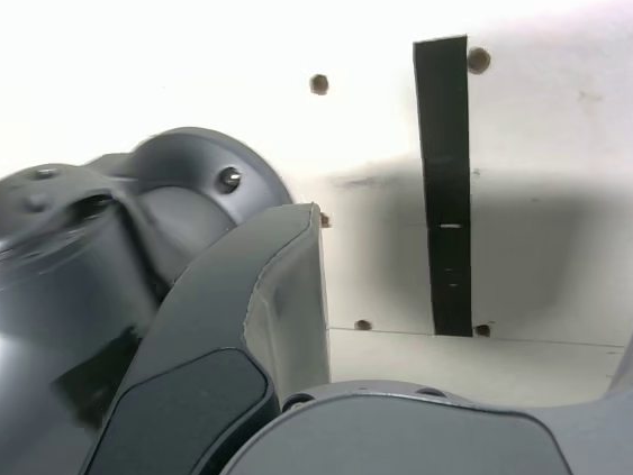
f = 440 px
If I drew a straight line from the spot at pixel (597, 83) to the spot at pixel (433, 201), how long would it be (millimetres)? 76 mm.
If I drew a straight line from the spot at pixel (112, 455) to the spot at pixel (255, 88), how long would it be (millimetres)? 172 mm.
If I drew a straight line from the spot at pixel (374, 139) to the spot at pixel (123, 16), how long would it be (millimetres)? 128 mm.
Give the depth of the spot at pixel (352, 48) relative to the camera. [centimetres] 18.1 cm.
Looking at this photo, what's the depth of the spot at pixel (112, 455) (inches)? 2.4 in.
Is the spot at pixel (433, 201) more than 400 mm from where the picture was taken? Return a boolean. False
